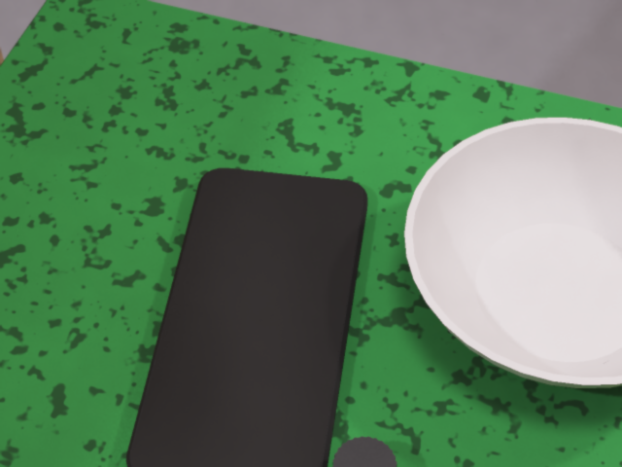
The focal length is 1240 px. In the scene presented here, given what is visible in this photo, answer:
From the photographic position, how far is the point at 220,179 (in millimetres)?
543

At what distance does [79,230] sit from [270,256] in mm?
87

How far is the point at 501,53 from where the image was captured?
1.773 m

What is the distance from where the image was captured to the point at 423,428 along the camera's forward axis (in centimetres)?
47.5

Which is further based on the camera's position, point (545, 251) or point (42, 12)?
point (42, 12)

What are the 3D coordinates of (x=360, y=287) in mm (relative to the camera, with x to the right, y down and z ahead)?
(20, 22, 516)

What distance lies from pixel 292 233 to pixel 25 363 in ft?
0.397

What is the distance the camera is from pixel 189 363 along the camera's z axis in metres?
0.485

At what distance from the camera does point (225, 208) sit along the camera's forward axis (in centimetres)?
53.3

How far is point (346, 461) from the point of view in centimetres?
44.9

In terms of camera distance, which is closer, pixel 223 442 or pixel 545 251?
pixel 223 442

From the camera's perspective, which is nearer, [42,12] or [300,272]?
[300,272]

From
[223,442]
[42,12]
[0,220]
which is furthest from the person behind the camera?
[42,12]

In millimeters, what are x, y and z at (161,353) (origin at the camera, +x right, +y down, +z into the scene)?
(-59, 47, 488)

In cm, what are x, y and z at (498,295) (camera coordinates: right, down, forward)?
(7.6, 2.5, 50.8)

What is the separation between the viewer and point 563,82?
5.694 feet

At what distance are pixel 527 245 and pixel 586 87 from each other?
4.127 feet

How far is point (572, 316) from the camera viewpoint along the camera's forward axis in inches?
19.72

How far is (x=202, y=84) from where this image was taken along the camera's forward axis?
1.939ft

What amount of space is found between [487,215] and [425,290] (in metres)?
0.070

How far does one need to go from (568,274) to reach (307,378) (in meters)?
0.119

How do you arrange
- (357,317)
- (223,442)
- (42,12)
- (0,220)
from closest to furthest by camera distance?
(223,442) < (357,317) < (0,220) < (42,12)

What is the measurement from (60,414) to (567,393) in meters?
0.196
